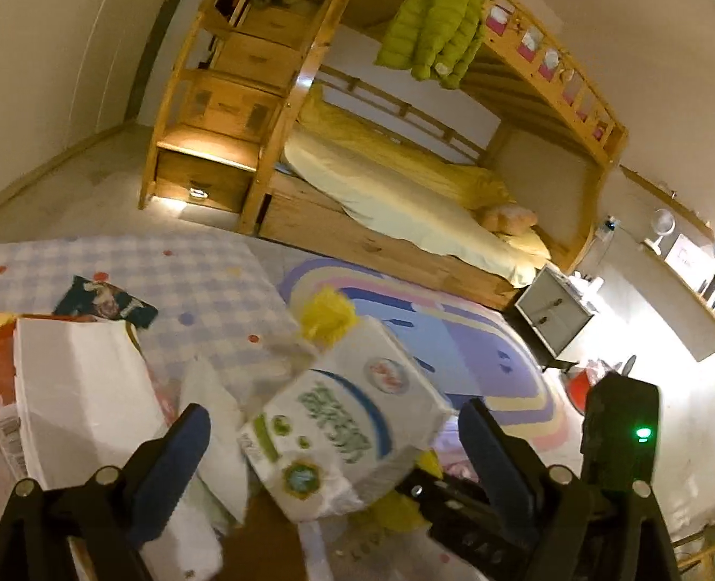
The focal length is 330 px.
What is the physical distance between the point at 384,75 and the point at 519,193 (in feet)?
4.652

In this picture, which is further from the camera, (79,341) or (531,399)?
(531,399)

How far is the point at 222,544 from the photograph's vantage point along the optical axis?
12.4 cm

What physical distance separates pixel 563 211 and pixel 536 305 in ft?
2.837

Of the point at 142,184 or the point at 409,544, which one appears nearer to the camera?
the point at 409,544

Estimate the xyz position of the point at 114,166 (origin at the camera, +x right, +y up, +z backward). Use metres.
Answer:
(-1.187, 0.657, -1.246)

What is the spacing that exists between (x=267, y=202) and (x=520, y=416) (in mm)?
1304

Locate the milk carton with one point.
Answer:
[349,428]

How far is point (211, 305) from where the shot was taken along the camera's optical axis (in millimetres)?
274

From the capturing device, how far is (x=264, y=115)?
1.306m

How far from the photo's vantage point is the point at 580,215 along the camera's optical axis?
1.859 metres

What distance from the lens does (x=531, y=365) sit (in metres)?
1.545

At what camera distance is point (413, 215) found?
1364 millimetres

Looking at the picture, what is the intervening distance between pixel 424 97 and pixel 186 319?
2.756 meters

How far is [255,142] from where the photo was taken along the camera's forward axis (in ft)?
4.486

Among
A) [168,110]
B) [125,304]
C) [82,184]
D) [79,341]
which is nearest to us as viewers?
[79,341]

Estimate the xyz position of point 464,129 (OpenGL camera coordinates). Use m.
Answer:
(0.963, 1.442, -2.607)

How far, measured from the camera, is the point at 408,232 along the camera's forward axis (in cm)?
140.1
